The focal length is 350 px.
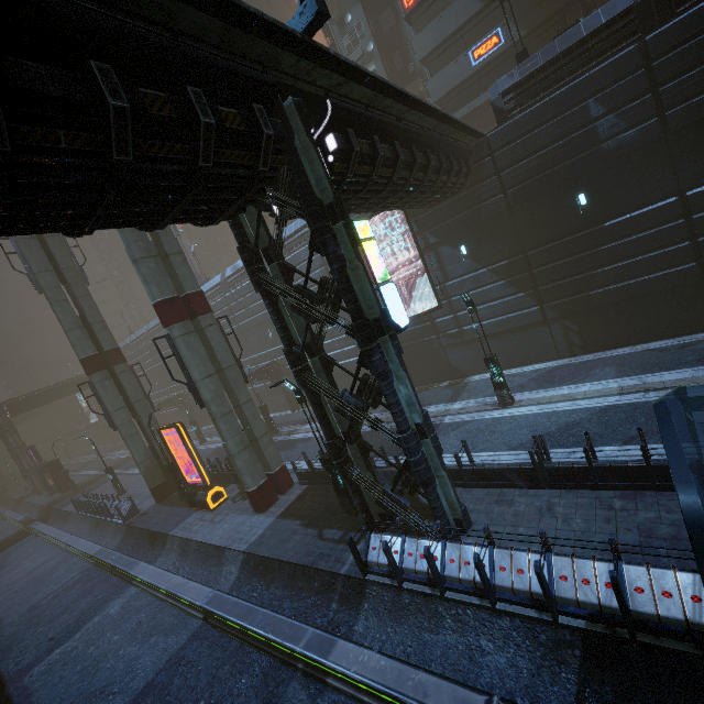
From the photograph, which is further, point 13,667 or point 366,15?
point 366,15

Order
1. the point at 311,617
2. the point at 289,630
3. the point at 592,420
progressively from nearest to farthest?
the point at 289,630 < the point at 311,617 < the point at 592,420

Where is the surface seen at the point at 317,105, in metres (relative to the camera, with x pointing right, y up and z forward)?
(-0.89, 6.33, 9.02)

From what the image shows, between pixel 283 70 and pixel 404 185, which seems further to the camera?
pixel 404 185

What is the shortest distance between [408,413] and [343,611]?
6124mm

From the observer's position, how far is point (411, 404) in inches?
364

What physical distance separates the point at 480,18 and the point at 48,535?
48395 mm

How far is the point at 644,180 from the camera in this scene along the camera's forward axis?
48.3 feet

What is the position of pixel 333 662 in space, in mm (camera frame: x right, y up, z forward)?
(-425, -7276, 8242)

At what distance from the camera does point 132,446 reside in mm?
21828

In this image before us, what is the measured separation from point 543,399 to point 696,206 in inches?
379

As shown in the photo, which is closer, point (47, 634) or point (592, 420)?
point (592, 420)

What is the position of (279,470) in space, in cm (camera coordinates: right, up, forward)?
(-344, -564, 1680)

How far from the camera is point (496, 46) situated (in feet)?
75.5

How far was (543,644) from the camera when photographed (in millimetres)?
6914

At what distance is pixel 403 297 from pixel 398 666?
18524 mm

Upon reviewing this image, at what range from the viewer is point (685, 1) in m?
12.8

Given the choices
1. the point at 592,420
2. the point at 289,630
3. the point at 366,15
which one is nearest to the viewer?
the point at 289,630

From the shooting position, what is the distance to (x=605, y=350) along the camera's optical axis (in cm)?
1758

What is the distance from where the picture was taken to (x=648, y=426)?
11055 millimetres

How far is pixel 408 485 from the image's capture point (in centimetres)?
1061

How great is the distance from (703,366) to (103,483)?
45.4 metres

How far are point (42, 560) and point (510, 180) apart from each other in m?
38.0
